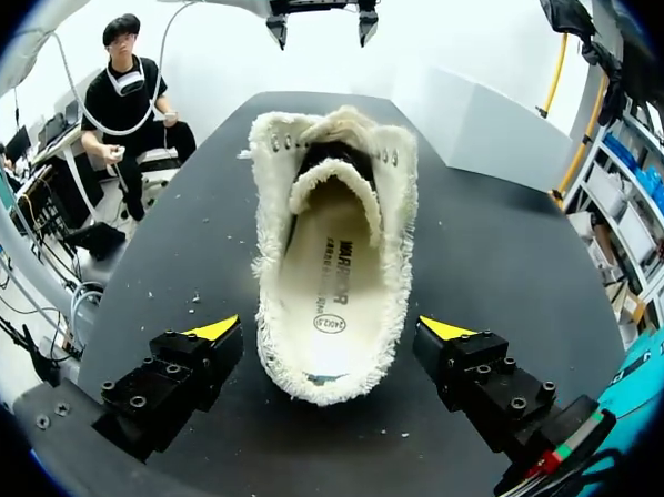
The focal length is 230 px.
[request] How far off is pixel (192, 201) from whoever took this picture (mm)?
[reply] 213 millimetres
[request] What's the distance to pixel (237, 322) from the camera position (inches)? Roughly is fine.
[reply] 4 inches
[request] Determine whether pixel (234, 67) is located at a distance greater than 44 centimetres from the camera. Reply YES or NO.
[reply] YES
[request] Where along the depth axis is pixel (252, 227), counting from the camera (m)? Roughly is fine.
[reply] 0.19 metres
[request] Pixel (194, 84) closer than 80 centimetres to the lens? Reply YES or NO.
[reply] NO
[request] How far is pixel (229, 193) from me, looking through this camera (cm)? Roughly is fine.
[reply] 22 centimetres
